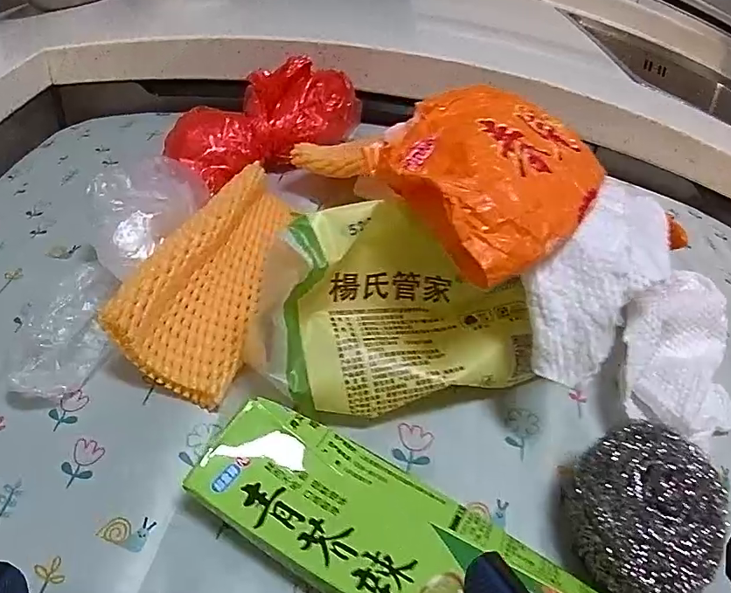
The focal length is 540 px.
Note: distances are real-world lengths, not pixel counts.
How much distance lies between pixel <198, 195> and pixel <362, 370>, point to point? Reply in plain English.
approx 5.4 inches

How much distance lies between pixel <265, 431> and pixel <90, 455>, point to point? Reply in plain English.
approx 3.1 inches

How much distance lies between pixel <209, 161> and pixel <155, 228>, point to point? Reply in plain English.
approx 3.4 inches

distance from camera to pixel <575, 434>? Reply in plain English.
9.0 inches or so.

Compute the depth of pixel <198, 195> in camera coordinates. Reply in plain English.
10.7 inches from the camera.

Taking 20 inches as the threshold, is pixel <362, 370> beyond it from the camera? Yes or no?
no

